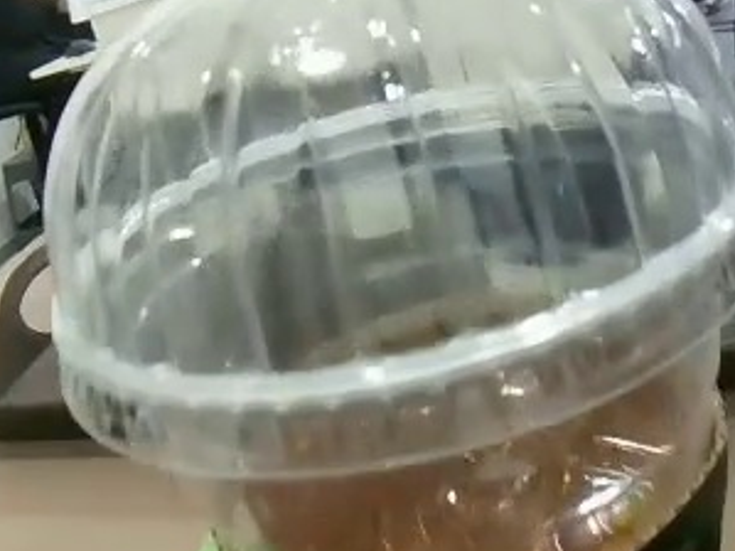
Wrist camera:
Q: How far off is the spot at pixel <647, 55> from whoever took this picture?
A: 84 mm
Q: Find the distance between the spot at pixel <610, 168> and the camera.
A: 80 mm
Q: Let me know the depth of the spot at pixel <89, 126>.
A: 95 mm
Q: Could you estimate how far the spot at pixel <65, 328> is from the camera?
A: 97 mm
Q: The spot at pixel <298, 439>: less than 200 mm from camera? (Y/N)
A: Y
